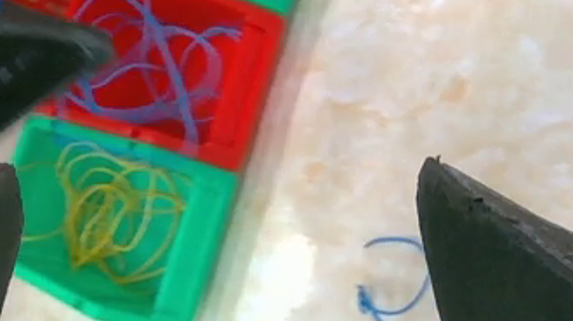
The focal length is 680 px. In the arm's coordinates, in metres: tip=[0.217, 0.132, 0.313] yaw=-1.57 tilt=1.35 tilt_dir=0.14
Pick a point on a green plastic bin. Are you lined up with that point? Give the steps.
Green plastic bin: at (158, 304)
Going straight down, the gripper lands at: (518, 313)
Offset right in the image ~ -0.223 m
Offset up in the image ~ 0.016 m
Image right, in the arm's axes = (cos(yaw), sin(yaw)) = (cos(-1.57), sin(-1.57)) = (0.001, -1.000)
Image up, in the arm's axes = (-sin(yaw), cos(yaw)) = (1.000, 0.001)
Move = offset right * image right + offset up * image up = -0.223 * (0.001, -1.000) + 0.016 * (1.000, 0.001) = (0.016, 0.223) m
Target = tip + move = (0.217, 0.132) + (0.016, 0.223) = (0.233, 0.355) m
Length of the move = sqrt(0.016**2 + 0.223**2) = 0.224 m
Lined up (within 0.02 m)? 0.224 >= 0.02, so no
